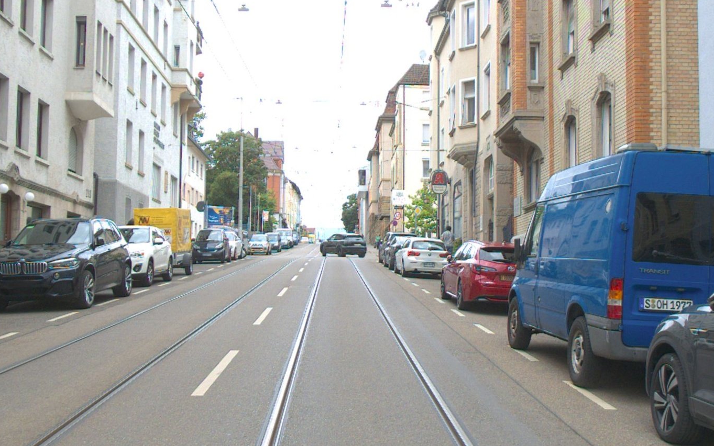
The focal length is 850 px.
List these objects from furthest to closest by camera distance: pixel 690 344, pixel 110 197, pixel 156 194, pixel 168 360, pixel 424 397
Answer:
1. pixel 156 194
2. pixel 110 197
3. pixel 168 360
4. pixel 424 397
5. pixel 690 344

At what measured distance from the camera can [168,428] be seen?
6538 mm

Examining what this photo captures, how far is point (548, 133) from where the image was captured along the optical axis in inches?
965

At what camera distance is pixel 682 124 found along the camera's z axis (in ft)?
57.0

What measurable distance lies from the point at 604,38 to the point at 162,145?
93.4 feet

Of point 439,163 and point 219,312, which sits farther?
point 439,163

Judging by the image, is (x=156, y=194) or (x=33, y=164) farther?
(x=156, y=194)

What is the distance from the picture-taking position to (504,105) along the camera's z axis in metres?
26.7

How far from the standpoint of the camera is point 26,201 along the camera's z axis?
24198mm

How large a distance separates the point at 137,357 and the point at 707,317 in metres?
6.60

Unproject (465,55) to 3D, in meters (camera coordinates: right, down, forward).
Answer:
(4.71, -6.92, 36.70)

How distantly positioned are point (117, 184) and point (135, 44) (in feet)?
21.6

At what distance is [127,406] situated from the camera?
7.34 metres

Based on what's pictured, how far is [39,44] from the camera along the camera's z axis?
25220mm

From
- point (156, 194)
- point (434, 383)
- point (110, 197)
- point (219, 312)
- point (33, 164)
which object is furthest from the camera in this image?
point (156, 194)

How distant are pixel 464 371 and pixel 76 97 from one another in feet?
71.7

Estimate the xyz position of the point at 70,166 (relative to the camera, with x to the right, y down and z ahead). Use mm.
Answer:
(-9633, -1815, 28405)

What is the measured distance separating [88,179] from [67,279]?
15542 millimetres

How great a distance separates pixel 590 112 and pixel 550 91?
369cm

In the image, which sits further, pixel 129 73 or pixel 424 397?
pixel 129 73

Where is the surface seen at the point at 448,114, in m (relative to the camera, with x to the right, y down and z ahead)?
(4.91, -5.53, 45.28)

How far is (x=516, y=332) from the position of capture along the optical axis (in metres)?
11.9

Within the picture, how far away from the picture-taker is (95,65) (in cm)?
2808
